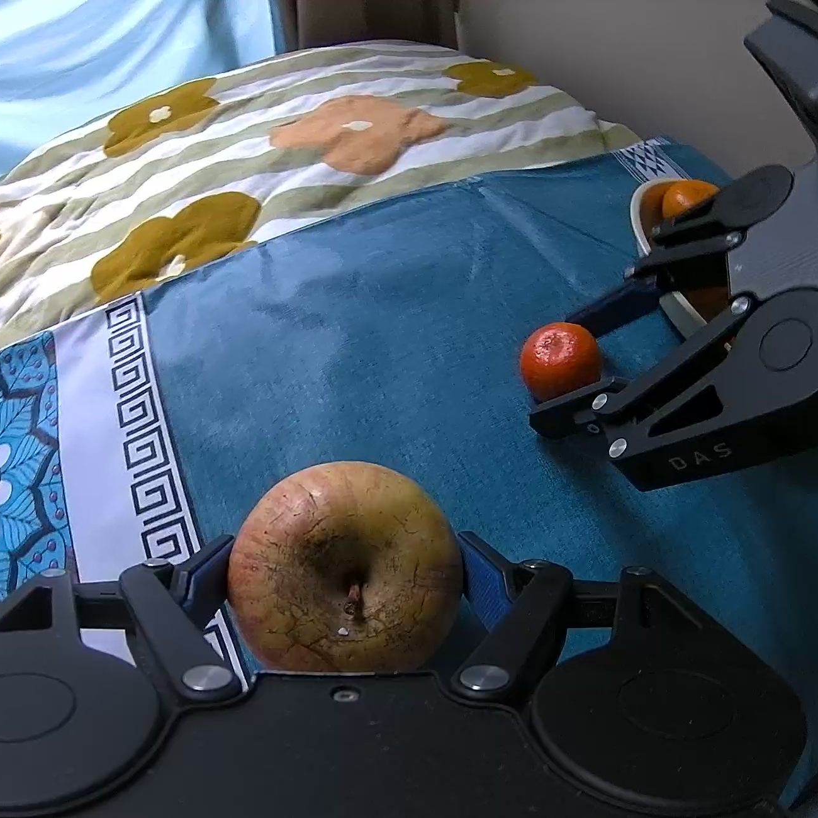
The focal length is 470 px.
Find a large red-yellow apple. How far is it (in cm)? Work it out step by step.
Position in the image: (345, 566)
Opposite edges: (229, 566), (461, 566)
Span in the image = 461 − 229 = 232 px
Real span ≈ 6.4 cm
Depth = focal length × real span / span in the image = 470 × 6.4 / 232 = 13.0 cm
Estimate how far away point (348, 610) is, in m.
0.116
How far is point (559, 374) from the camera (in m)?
0.185
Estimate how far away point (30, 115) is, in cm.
87.6
